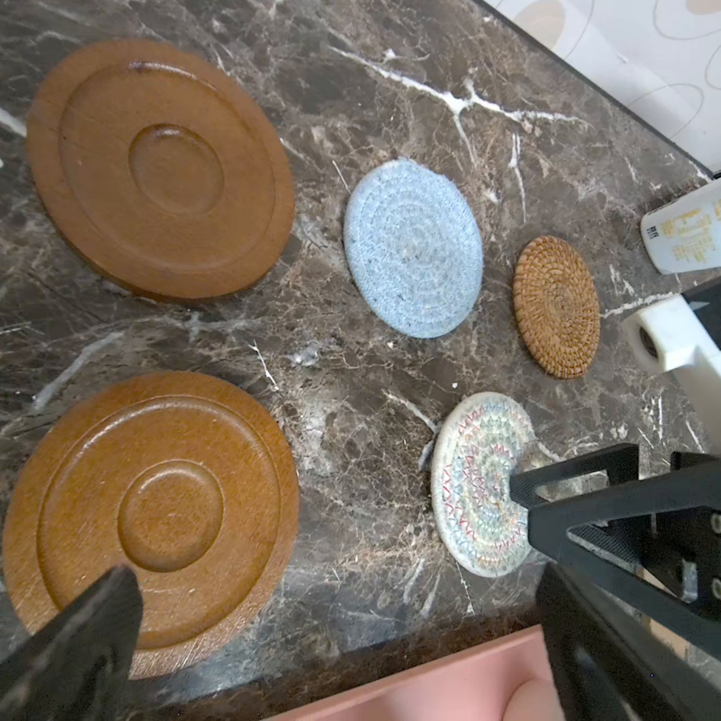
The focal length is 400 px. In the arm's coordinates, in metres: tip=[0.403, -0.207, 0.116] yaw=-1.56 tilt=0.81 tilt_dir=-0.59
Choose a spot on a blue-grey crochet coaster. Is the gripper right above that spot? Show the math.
Blue-grey crochet coaster: at (414, 251)
Going straight down, the gripper lands at: (228, 519)
Gap right in the picture ≈ 0.106 m
Gap up in the picture ≈ 0.136 m
Picture right, in the arm's axes = (cos(yaw), sin(yaw)) = (cos(-1.56), sin(-1.56)) = (0.011, -1.000)
Picture up, in the arm's axes = (-sin(yaw), cos(yaw)) = (1.000, 0.011)
Move = gap right * picture right + gap up * picture up = 0.106 * (0.011, -1.000) + 0.136 * (1.000, 0.011) = (0.137, -0.105) m
Target = tip + move = (0.403, -0.207) + (0.137, -0.105) = (0.540, -0.312) m
Distance to move = sqrt(0.137^2 + (-0.105)^2) = 0.173 m
Lined up (within 0.02 m)? 0.173 >= 0.02, so no
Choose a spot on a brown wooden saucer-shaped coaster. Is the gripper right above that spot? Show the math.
Brown wooden saucer-shaped coaster: at (158, 484)
Going straight down, the gripper lands at: (228, 519)
Gap right in the picture ≈ -0.028 m
Gap up in the picture ≈ 0.015 m
Picture right, in the arm's axes = (cos(yaw), sin(yaw)) = (cos(-1.56), sin(-1.56)) = (0.011, -1.000)
Picture up, in the arm's axes = (-sin(yaw), cos(yaw)) = (1.000, 0.011)
Move = gap right * picture right + gap up * picture up = -0.028 * (0.011, -1.000) + 0.015 * (1.000, 0.011) = (0.015, 0.028) m
Target = tip + move = (0.403, -0.207) + (0.015, 0.028) = (0.418, -0.179) m
Distance to move = sqrt(0.015^2 + 0.028^2) = 0.032 m
Lined up (within 0.02 m)? 0.032 >= 0.02, so no
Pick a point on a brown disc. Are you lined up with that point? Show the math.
Brown disc: at (158, 158)
Going straight down, the gripper lands at: (228, 519)
Gap right in the picture ≈ -0.037 m
Gap up in the picture ≈ 0.146 m
Picture right, in the arm's axes = (cos(yaw), sin(yaw)) = (cos(-1.56), sin(-1.56)) = (0.011, -1.000)
Picture up, in the arm's axes = (-sin(yaw), cos(yaw)) = (1.000, 0.011)
Move = gap right * picture right + gap up * picture up = -0.037 * (0.011, -1.000) + 0.146 * (1.000, 0.011) = (0.146, 0.039) m
Target = tip + move = (0.403, -0.207) + (0.146, 0.039) = (0.549, -0.168) m
Distance to move = sqrt(0.146^2 + 0.039^2) = 0.151 m
Lined up (within 0.02 m)? 0.151 >= 0.02, so no
